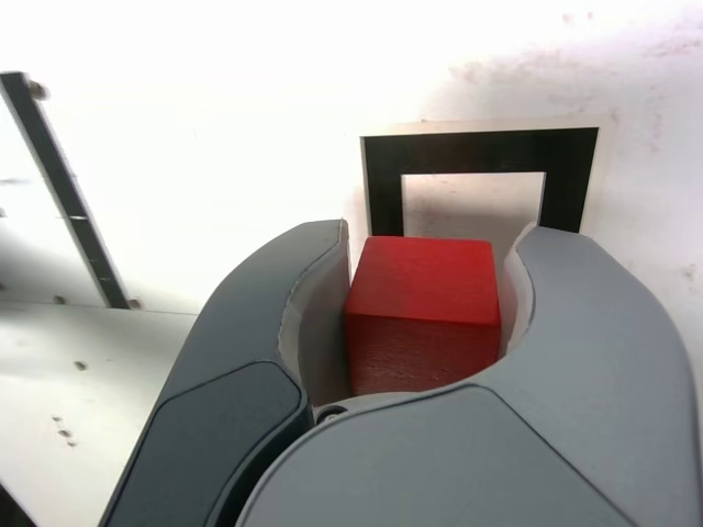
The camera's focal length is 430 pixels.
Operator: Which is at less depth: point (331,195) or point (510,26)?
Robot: Pretty sure it's point (510,26).
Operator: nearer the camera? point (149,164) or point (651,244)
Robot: Point (651,244) is nearer the lens.
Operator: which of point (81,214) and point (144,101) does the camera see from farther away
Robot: Point (81,214) is the farther one.
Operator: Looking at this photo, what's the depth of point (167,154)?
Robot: 220mm, roughly.
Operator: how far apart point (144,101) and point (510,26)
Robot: About 168mm.
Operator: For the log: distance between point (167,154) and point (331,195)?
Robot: ~88mm
